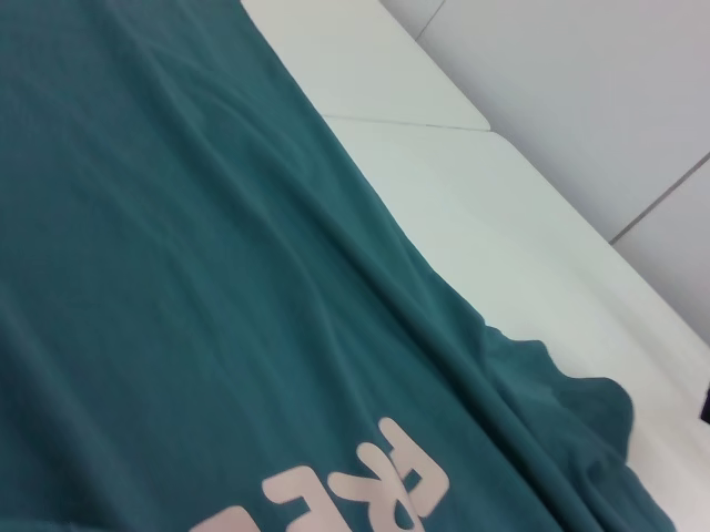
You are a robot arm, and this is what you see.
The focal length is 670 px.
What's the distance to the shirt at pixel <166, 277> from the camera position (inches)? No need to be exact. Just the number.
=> 13
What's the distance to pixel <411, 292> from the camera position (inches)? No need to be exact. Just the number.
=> 17
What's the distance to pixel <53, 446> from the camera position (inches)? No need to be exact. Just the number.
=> 10
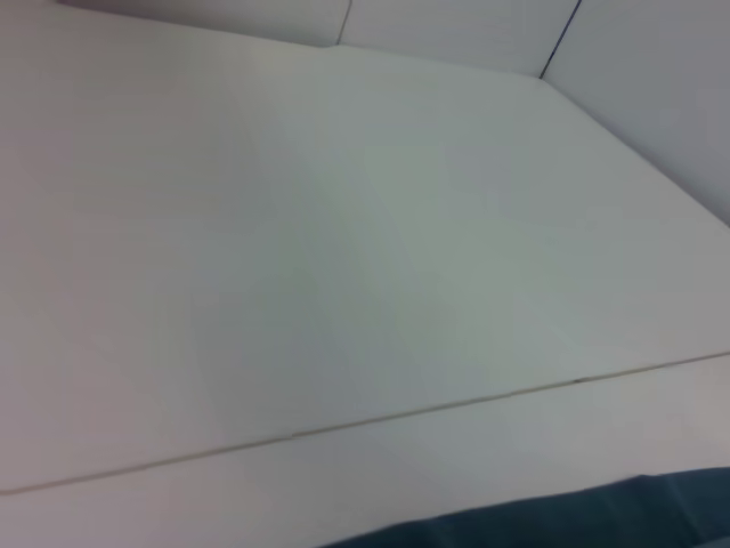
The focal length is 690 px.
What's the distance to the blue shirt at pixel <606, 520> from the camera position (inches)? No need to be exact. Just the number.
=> 17
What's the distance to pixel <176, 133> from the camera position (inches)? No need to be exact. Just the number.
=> 24
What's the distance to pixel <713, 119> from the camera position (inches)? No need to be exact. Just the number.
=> 37
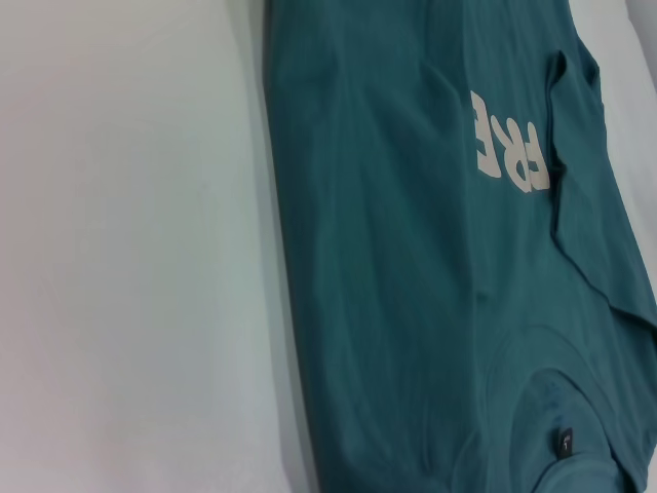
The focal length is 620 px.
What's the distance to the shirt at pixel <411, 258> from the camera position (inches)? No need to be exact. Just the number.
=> 10
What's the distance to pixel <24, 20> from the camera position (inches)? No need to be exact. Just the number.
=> 6
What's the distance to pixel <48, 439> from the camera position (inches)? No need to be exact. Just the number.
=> 6
